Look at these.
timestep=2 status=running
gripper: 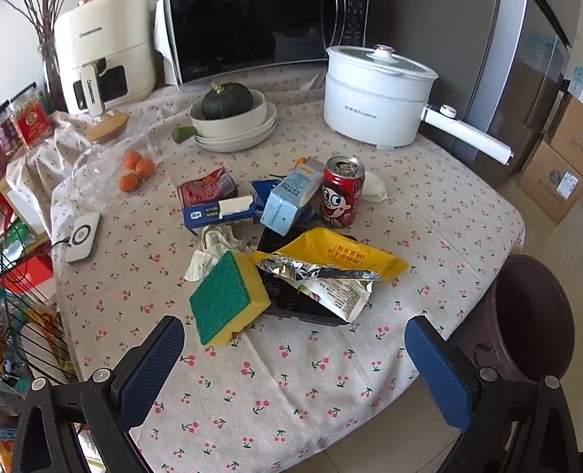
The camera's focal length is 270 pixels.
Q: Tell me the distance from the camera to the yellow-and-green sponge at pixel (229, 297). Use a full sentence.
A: The yellow-and-green sponge at pixel (229, 297) has a depth from the camera of 22.8 centimetres.
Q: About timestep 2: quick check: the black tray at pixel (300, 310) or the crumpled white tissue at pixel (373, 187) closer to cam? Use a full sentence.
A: Of the black tray at pixel (300, 310) and the crumpled white tissue at pixel (373, 187), nearest the camera position is the black tray.
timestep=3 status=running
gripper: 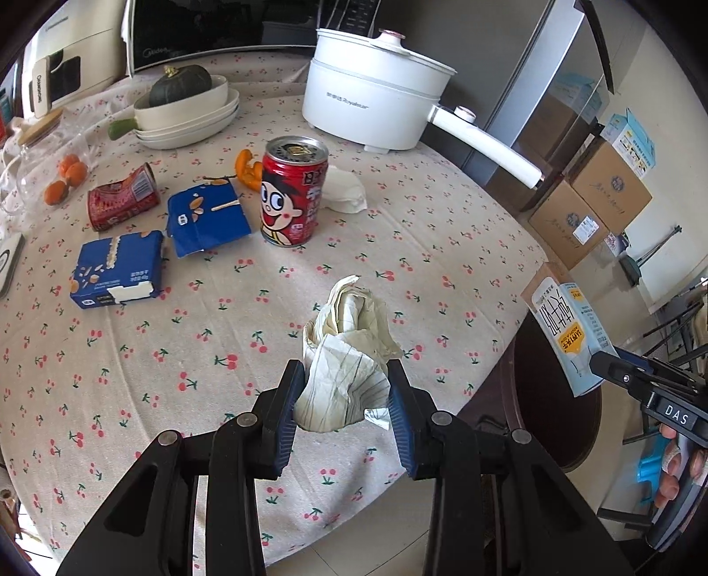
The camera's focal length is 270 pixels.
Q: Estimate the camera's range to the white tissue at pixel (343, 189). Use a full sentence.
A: From where the picture was taken, the white tissue at pixel (343, 189) is about 25.6 centimetres away.
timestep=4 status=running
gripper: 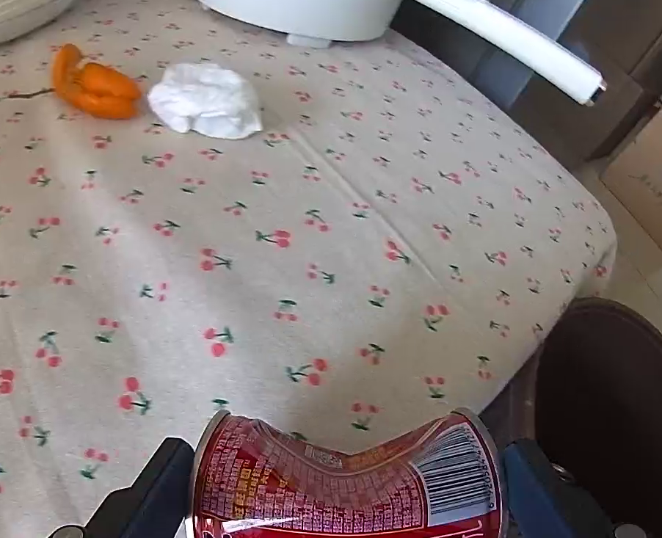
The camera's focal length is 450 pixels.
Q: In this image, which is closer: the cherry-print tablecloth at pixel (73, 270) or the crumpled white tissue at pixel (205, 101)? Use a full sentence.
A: Between the crumpled white tissue at pixel (205, 101) and the cherry-print tablecloth at pixel (73, 270), the nearer to the camera turns out to be the cherry-print tablecloth.
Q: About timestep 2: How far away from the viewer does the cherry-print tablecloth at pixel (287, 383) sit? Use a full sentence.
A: Measured from the camera, the cherry-print tablecloth at pixel (287, 383) is 23.7 centimetres away.
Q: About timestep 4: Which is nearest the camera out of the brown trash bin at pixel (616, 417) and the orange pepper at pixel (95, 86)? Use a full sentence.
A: Measured from the camera, the closer of the brown trash bin at pixel (616, 417) and the orange pepper at pixel (95, 86) is the orange pepper.
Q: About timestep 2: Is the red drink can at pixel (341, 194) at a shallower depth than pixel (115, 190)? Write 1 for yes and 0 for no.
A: 1
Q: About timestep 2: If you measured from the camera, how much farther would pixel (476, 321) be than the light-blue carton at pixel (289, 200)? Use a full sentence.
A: The range offset of pixel (476, 321) beyond the light-blue carton at pixel (289, 200) is 6.0 centimetres.
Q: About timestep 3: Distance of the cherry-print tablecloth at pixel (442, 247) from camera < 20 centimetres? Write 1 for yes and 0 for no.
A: 0
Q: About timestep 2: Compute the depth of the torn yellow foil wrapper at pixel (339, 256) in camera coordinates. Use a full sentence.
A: The photo places the torn yellow foil wrapper at pixel (339, 256) at a depth of 27.5 centimetres.
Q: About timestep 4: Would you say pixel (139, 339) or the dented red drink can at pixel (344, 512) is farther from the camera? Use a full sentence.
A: Between pixel (139, 339) and the dented red drink can at pixel (344, 512), the object deeper in the scene is pixel (139, 339).
